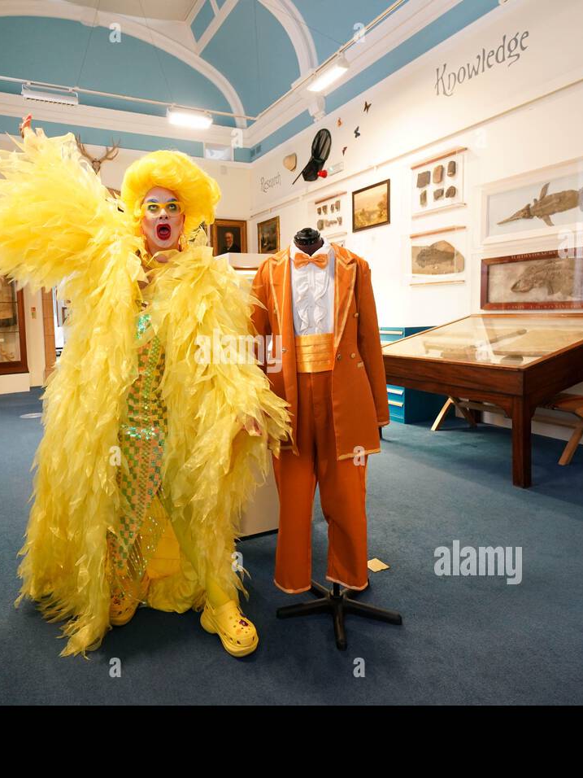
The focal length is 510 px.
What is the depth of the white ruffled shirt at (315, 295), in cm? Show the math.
Endpoints: (324, 243), (326, 333)
Physical size ≈ 34.9 cm
Size in pixels = √((326 − 324)² + (333 − 243)²) = 90 px
Distance from the camera = focal length × physical size ÷ size in pixels = 510 × 34.9 ÷ 90 = 197.8 cm
